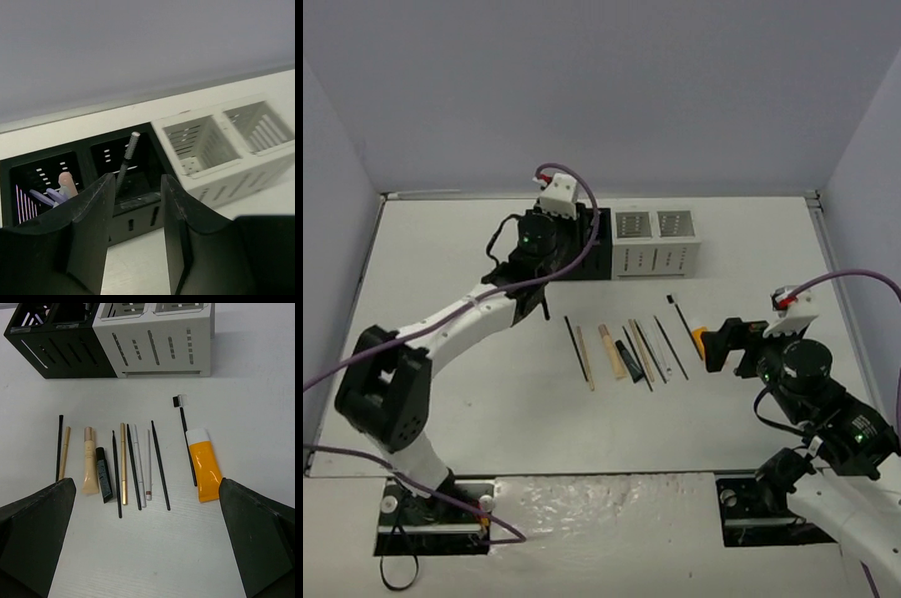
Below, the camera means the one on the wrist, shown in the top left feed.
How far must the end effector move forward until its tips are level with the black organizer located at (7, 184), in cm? about 5.3 cm
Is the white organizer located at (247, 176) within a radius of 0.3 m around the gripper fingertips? yep
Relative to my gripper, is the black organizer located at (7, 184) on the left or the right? left
